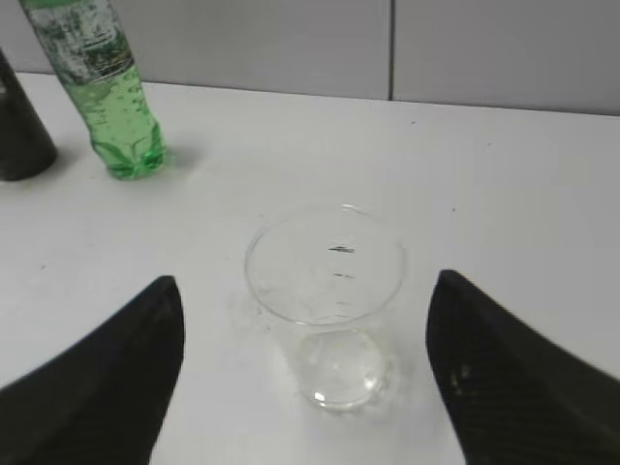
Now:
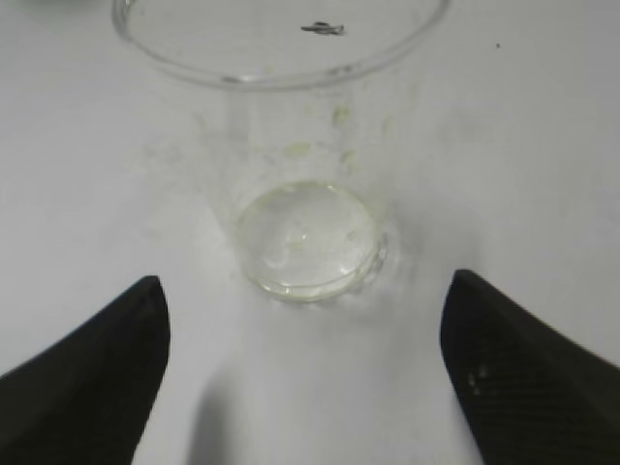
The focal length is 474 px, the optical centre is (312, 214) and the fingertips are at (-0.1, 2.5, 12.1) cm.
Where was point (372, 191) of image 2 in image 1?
[380, 331]
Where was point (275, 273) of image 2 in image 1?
[322, 392]
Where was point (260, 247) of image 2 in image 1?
[310, 374]
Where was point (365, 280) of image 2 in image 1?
[379, 395]
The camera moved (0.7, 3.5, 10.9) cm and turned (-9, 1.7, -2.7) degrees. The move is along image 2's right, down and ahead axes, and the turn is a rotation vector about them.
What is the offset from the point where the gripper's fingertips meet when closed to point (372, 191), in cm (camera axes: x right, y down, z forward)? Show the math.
Same point in image 1: (380, 331)
Lens distortion: small
Without the rotation = (380, 331) rotated by (9, -1.7, 2.7) degrees = (360, 257)
Shift in y = 257 - 191 = 66 px
Pixels from centre = 257 - 214 = 43 px
Depth = (focal length · move down - pixels from centre · move ahead) / shift = (474 · 3.5 - 43 · 10.9) / 66 = (1659 - 468.7) / 66 = 1190.3 / 66 = 18.0 cm
Right of the camera = (x - centre x) · depth / focal length = (372 - 312) · 18.0 / 474 = 2.3 cm
Down from the camera = (y - centre y) · depth / focal length = (191 - 214) · 18.0 / 474 = -0.9 cm
Offset = (right, down, depth) - fingertips = (2.3, -0.9, 18.0) - (-0.1, 2.5, 12.1) = (2.4, -3.4, 5.9) cm
Between the fingers? no
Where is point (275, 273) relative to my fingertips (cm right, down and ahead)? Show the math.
Same point in image 1: (322, 392)
Lens distortion: small
Without the rotation = (322, 392) rotated by (9, -1.7, 2.7) degrees = (301, 311)
Shift in y = 311 - 273 = 38 px
Pixels from centre = 311 - 214 = 97 px
Depth = (focal length · move down - pixels from centre · move ahead) / shift = (474 · 3.5 - 97 · 10.9) / 38 = (1659 - 1057.3) / 38 = 601.7 / 38 = 15.8 cm
Right of the camera = (x - centre x) · depth / focal length = (275 - 312) · 15.8 / 474 = -1.2 cm
Down from the camera = (y - centre y) · depth / focal length = (273 - 214) · 15.8 / 474 = 2.0 cm
Offset = (right, down, depth) - fingertips = (-1.2, 2.0, 15.8) - (-0.1, 2.5, 12.1) = (-1.1, -0.5, 3.7) cm
Between the fingers? no
